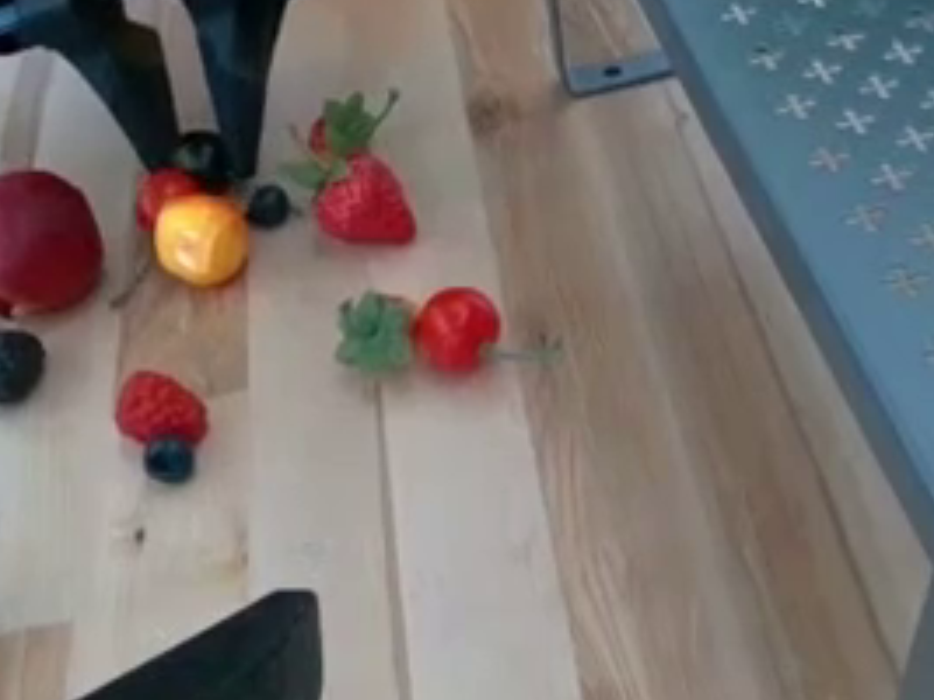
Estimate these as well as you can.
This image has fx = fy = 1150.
Along the image's horizontal, which way should someone push the small orange round fruit located at <197, 218> to move it toward the red round fruit located at <453, 323>, right or left? -> Right.
After mirroring the image horizontally, which of the two has the larger x coordinate, the small orange round fruit located at <197, 218> or the red round fruit located at <453, 323>? -> The small orange round fruit.
